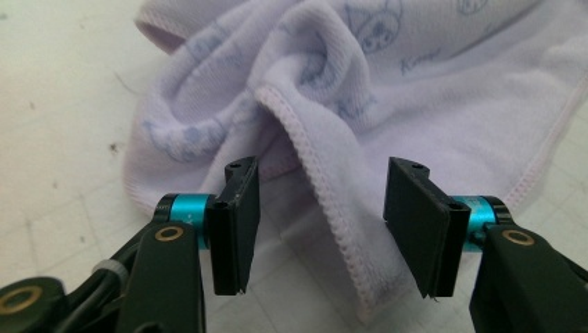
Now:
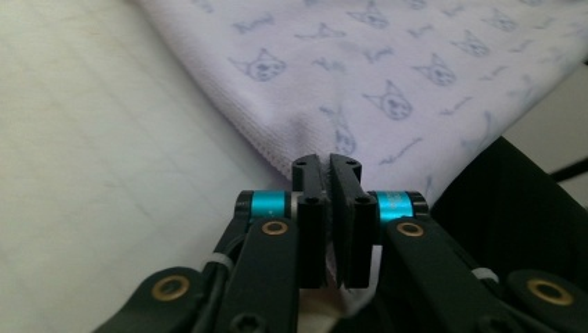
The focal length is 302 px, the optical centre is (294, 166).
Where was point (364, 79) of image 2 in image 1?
out of view
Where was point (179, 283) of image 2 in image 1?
on the gripper
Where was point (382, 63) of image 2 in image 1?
out of view
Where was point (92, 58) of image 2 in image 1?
out of view
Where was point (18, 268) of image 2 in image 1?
out of view
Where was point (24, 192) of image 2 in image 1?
out of view
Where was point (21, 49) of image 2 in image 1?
out of view
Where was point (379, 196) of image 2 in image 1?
on the gripper
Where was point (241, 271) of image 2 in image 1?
on the gripper
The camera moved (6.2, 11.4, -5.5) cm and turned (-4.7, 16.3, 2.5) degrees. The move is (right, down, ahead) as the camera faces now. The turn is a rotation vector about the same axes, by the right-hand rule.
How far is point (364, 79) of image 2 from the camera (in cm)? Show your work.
In image 1: out of view, so can't triangulate
Depth ≈ 16.9 cm
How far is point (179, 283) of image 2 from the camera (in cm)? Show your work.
In image 1: it moves with the camera, so can't triangulate
Depth ≈ 5.6 cm
